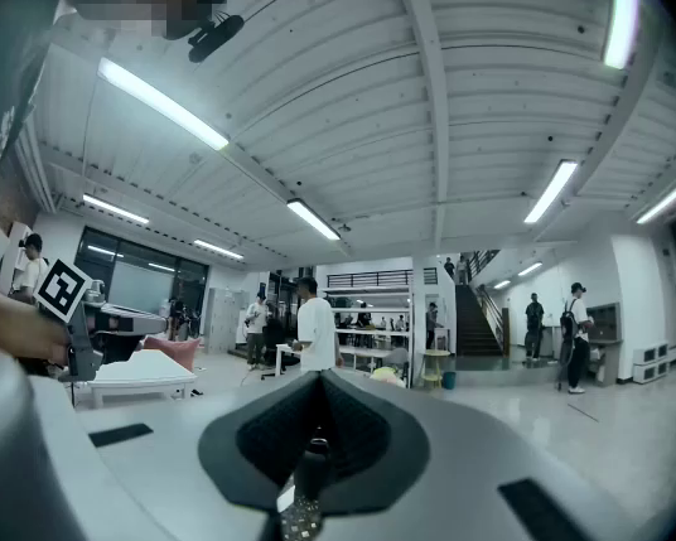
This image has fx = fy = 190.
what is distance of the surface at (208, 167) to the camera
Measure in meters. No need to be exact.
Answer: 1.87
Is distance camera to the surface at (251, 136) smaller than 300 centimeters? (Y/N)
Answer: Y
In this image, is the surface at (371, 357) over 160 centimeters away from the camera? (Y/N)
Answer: Y
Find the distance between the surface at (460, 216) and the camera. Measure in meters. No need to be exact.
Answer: 2.80
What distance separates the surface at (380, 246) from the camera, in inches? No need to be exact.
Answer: 164
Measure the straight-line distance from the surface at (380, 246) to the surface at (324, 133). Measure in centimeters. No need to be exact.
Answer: 287
